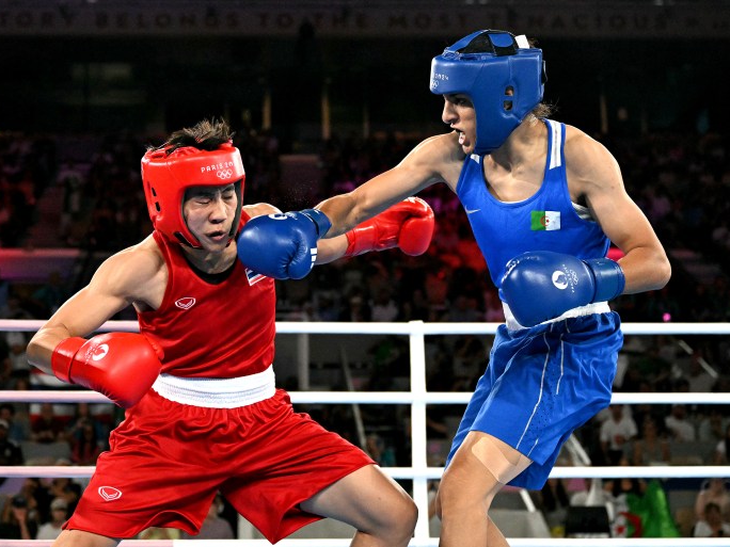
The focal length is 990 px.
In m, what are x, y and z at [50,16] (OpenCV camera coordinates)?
(-4.79, -3.92, 15.12)

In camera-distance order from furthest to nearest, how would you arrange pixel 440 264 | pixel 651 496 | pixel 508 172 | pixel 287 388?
pixel 440 264
pixel 287 388
pixel 651 496
pixel 508 172

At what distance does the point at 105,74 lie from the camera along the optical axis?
16.9 metres

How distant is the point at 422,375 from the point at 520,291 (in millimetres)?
1044

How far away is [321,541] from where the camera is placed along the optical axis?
3.19 meters

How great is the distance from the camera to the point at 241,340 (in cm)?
267

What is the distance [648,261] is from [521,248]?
1.18 feet

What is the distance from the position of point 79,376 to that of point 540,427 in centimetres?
114

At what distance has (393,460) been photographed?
7.16m

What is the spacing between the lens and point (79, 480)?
6606mm

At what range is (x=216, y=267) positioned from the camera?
266 centimetres

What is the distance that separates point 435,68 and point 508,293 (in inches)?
28.2

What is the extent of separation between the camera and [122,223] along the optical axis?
38.7 ft

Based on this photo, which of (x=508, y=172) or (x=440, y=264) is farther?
(x=440, y=264)

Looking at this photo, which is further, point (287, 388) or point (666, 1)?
point (666, 1)

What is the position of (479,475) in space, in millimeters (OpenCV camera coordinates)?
(285, 501, 2447)

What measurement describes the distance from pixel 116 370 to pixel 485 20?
1333 cm

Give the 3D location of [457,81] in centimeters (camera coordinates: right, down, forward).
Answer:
(24, -51, 260)

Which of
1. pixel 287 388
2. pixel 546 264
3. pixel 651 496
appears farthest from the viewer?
pixel 287 388

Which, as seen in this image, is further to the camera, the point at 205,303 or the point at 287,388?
the point at 287,388

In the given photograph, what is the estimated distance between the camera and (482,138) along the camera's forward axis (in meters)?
2.62

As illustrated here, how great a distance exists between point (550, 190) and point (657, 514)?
4.26 meters

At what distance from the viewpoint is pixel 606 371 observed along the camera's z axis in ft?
8.69
